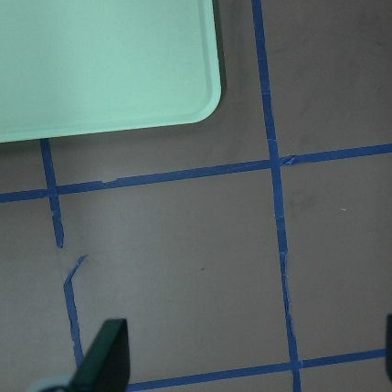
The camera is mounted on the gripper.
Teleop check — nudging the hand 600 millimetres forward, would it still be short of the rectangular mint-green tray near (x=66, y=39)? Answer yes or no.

No.

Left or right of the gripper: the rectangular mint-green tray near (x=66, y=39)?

Left.

